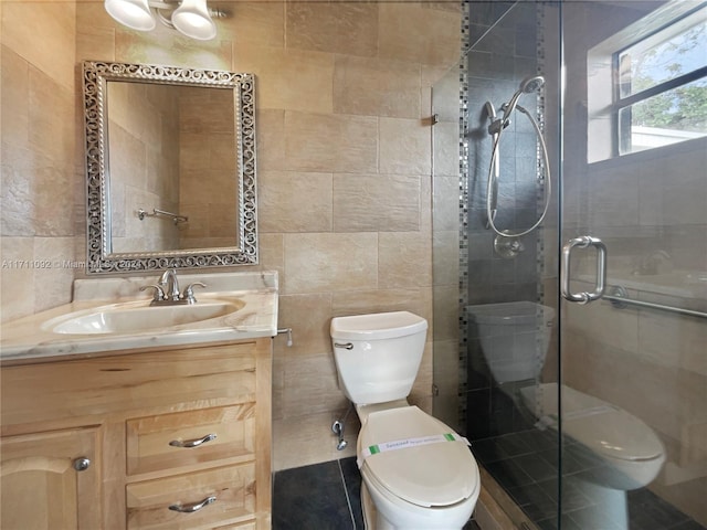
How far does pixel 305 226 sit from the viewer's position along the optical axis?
1.44 meters

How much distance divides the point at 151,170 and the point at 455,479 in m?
1.61

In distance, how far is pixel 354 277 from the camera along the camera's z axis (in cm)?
150

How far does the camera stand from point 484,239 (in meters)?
1.53

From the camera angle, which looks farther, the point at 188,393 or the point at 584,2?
the point at 584,2

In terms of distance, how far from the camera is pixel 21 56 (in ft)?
3.17

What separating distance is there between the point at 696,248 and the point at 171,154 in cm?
213

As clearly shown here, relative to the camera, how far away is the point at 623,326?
1.37 metres

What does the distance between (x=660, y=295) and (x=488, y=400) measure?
840 mm

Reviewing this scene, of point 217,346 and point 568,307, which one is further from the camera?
point 568,307

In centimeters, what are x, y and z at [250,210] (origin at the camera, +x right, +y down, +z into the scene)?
(-46, -24, 137)

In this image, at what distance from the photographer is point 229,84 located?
4.38ft

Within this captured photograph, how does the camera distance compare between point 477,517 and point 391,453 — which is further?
point 477,517

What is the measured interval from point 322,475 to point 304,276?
95 centimetres

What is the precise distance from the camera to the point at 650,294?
4.25ft

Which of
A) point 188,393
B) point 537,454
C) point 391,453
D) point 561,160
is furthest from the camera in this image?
point 561,160

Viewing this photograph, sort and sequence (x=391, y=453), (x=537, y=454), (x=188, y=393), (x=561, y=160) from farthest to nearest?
(x=561, y=160) > (x=537, y=454) > (x=391, y=453) > (x=188, y=393)

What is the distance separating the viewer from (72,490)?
2.48ft

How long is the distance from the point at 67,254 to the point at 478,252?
5.85 ft

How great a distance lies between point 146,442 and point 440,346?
129 cm

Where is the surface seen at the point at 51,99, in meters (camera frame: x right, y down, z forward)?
(-1.08, -0.59, 1.10)

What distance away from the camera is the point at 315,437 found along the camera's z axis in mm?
1496

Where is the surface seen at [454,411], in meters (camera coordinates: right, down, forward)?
(0.53, 0.76, 1.60)
